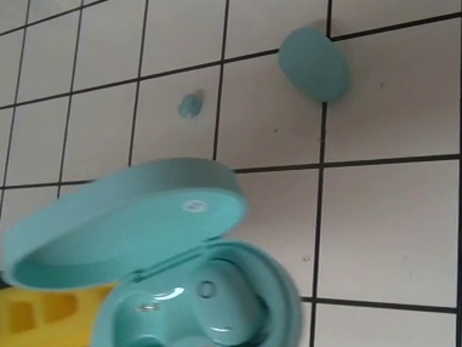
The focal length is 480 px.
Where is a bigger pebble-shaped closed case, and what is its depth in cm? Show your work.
Pixel: (314, 63)
Edge pixels: (287, 36), (344, 93)
Size in the image = √((344 - 287)² + (93 - 36)²) = 81 px
True size ≈ 6.2 cm
Distance from the camera = focal length × true size / size in the image = 480 × 6.2 / 81 = 36.7 cm
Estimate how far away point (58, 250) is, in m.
0.110
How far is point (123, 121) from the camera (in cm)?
47.2
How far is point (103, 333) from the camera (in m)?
0.127
